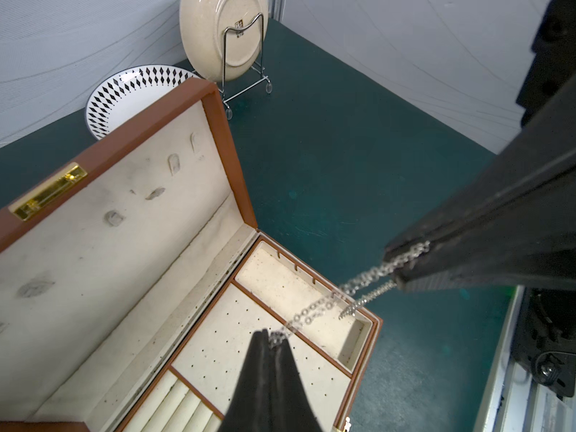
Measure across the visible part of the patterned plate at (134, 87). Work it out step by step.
Actual size ≈ 17.5 cm
Edge pixels: (86, 120), (168, 65)
Size in the image = sqrt((168 - 86)^2 + (120 - 65)^2) = 99 px
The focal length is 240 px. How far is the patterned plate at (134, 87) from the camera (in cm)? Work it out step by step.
Distance from the camera = focal length * actual size / size in the image = 240 * 17.5 / 99 = 42.4 cm
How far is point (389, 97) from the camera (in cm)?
55.1
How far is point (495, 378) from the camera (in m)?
0.30
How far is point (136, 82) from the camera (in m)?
0.45
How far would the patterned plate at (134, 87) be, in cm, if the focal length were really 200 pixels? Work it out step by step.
Distance from the camera = focal length * actual size / size in the image = 200 * 17.5 / 99 = 35.4 cm
